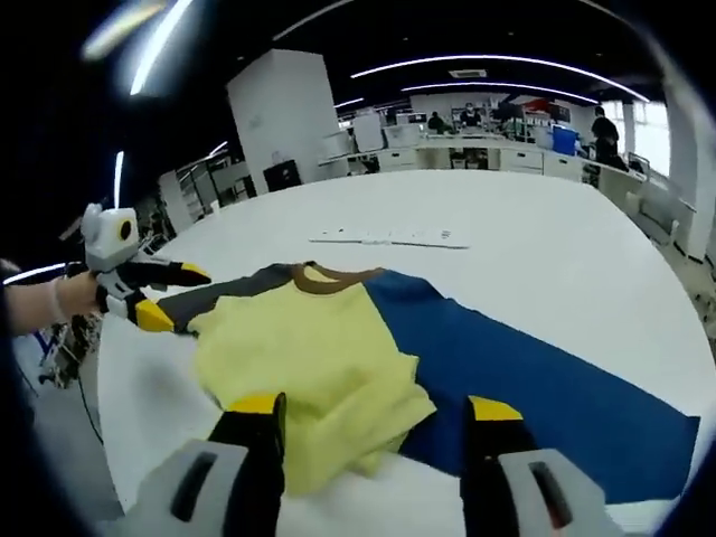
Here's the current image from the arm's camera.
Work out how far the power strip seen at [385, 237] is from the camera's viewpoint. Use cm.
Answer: 38.2 centimetres
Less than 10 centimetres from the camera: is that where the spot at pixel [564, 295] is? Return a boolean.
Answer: false
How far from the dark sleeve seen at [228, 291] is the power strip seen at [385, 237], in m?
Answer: 0.280 metres
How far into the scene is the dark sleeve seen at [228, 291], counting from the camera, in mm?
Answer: 349 millimetres
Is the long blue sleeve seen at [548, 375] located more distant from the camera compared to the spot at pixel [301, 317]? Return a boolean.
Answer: false
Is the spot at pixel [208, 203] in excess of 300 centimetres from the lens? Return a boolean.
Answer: true
